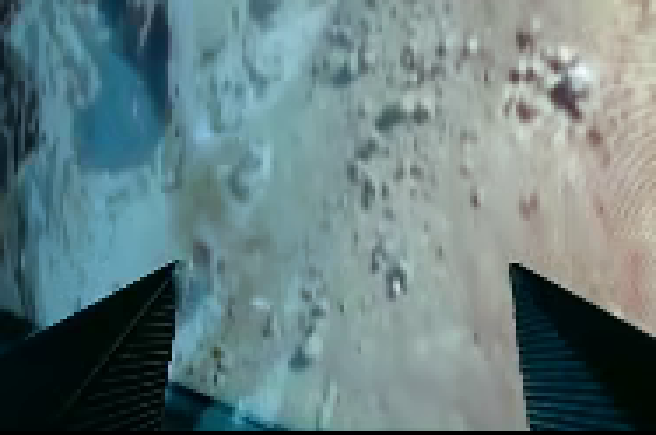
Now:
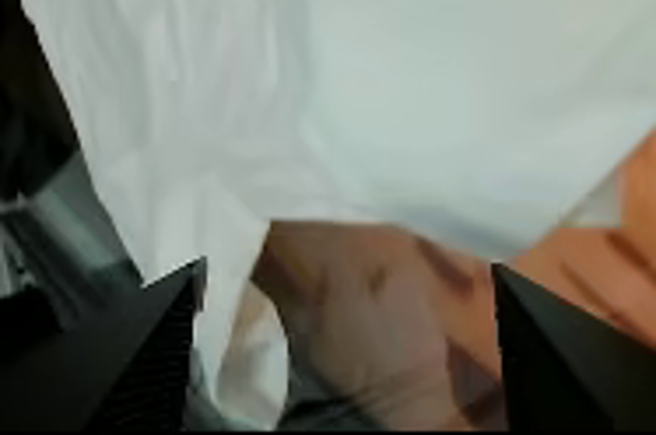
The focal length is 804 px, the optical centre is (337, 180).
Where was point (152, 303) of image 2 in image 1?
on the gripper
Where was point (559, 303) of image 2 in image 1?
on the gripper
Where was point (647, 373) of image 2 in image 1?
on the gripper
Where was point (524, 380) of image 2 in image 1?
on the gripper
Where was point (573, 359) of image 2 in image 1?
on the gripper
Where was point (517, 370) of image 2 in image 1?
on the gripper
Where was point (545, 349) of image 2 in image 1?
on the gripper
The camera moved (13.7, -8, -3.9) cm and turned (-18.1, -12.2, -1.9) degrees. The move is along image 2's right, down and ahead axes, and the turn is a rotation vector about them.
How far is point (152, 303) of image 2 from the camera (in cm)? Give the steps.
In image 1: it moves with the camera, so can't triangulate
Depth ≈ 18.1 cm
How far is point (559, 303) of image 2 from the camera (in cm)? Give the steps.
In image 1: it moves with the camera, so can't triangulate
Depth ≈ 16.5 cm
